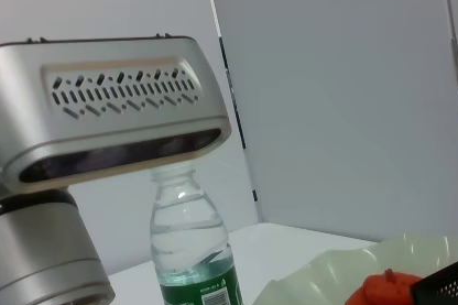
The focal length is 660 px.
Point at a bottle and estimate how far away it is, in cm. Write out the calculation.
Location: (192, 252)
Endpoints: (160, 283), (233, 265)
Size in pixels = √((233 − 160)² + (283 − 265)²) = 75 px
True size ≈ 5.7 cm
Distance from the camera = focal length × true size / size in pixels = 660 × 5.7 / 75 = 50.2 cm
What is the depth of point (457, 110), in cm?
62.1
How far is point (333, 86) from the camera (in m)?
0.764
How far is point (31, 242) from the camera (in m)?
0.272
